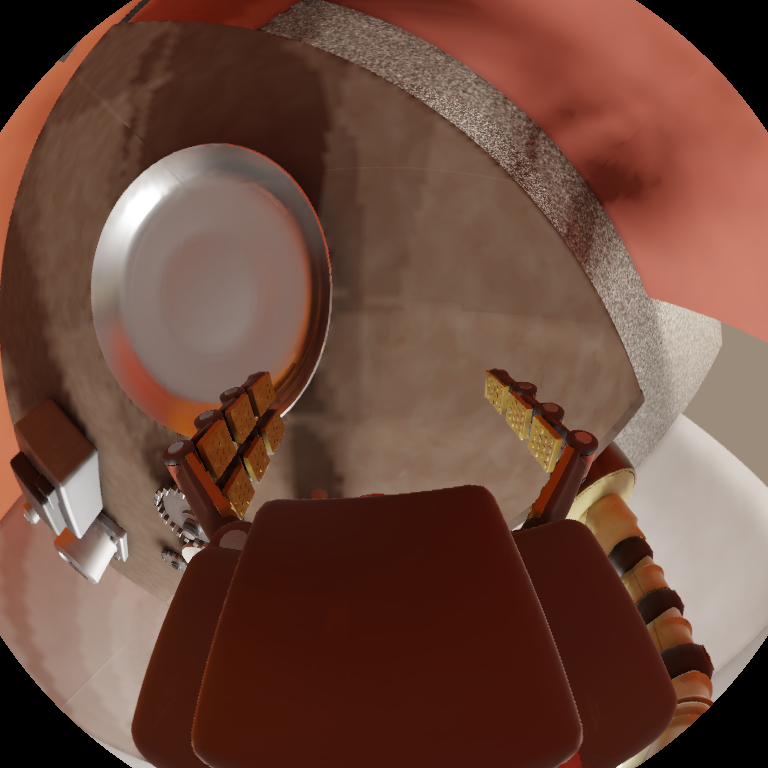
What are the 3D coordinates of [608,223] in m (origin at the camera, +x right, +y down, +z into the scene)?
(1.107, -0.791, 0.879)

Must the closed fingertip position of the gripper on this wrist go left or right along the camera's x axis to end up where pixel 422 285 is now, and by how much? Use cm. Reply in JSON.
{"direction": "right", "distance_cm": 4.3}

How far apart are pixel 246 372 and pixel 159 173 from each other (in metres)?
0.256

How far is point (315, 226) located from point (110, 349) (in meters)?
0.306

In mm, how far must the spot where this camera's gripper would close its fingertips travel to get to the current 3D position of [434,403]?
179

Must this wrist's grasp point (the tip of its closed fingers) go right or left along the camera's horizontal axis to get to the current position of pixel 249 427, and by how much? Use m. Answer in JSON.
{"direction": "left", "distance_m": 0.066}

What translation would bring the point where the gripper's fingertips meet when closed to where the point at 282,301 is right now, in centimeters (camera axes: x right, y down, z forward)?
(-10.2, -9.0, 9.3)

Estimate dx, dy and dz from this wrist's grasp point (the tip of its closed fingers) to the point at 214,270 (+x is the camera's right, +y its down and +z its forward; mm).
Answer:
(-185, -131, 79)

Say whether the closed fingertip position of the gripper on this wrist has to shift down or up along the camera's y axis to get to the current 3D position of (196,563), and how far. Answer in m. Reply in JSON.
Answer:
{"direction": "down", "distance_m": 0.032}

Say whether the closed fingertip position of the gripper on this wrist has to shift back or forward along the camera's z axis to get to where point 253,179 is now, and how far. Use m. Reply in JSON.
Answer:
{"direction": "forward", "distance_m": 0.026}

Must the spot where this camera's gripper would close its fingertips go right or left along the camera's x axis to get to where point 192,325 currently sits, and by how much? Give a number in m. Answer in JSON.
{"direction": "left", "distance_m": 0.226}

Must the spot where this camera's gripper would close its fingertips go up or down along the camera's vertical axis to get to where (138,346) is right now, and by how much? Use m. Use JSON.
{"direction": "up", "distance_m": 0.055}

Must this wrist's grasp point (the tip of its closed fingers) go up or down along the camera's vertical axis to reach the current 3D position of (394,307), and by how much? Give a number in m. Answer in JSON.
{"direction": "up", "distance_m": 0.086}

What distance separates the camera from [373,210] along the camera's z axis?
0.794ft

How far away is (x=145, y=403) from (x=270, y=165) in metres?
0.308

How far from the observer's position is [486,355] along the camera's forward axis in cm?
31.2

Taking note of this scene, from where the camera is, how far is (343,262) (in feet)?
0.863

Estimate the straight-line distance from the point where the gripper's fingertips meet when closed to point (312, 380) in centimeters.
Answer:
16.7

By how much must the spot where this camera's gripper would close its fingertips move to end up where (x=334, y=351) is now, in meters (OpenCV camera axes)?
(-0.053, -0.041, 0.133)

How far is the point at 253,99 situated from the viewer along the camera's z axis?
16.8cm
